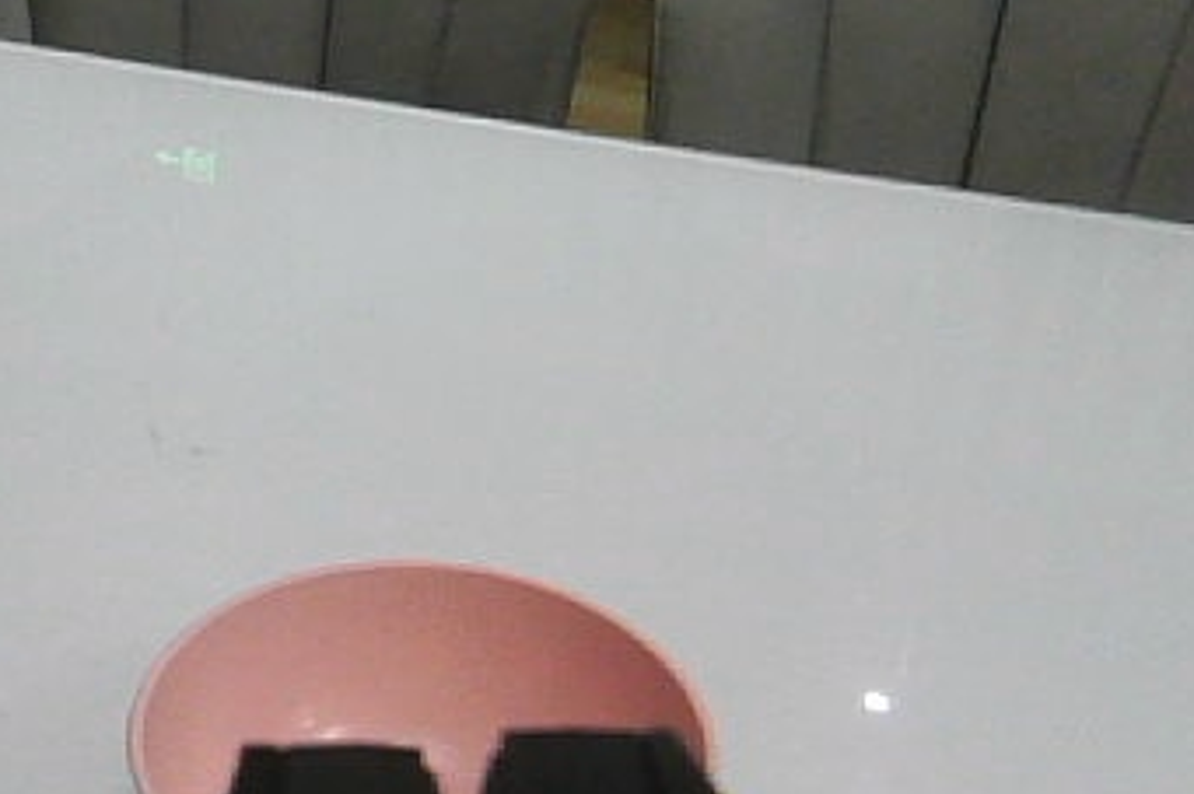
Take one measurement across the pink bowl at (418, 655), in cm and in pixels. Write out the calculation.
Physical size: about 13.5 cm
Edges: (132, 730), (690, 689)
Size in the image = sqrt((690 - 132)^2 + (730 - 689)^2) = 560 px
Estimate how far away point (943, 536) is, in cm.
59.9
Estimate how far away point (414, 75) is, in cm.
141.8
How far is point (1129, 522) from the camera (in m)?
0.61
